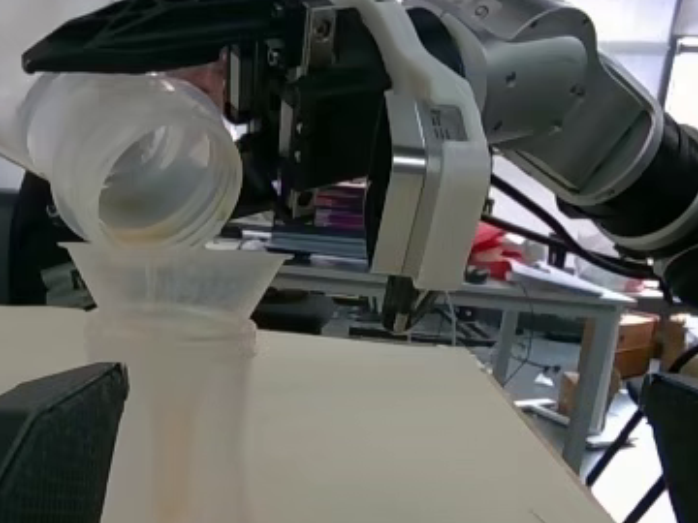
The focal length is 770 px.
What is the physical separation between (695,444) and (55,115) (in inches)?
7.75

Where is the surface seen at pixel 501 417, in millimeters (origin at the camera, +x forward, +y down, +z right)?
(595, 123, 118)

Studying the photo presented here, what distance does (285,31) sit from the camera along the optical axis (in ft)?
0.769

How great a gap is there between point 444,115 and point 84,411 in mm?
141

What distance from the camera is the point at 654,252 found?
379mm

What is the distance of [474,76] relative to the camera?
0.893 ft

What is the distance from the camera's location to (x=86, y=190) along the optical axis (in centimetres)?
21.7

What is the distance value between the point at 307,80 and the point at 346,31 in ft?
0.077

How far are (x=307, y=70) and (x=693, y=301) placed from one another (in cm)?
25.5

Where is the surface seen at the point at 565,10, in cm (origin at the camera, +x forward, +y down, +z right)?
(30.0, -9.4, 8.1)

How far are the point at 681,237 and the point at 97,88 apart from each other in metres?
0.273

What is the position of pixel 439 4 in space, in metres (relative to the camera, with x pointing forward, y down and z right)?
(0.301, -0.096, 0.033)

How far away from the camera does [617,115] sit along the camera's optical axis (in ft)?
1.077

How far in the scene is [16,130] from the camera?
242 millimetres

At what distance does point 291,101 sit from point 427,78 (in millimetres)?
43

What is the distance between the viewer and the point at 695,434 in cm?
8.9

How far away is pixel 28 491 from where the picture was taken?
6.6 centimetres

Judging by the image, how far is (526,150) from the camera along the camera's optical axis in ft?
1.100
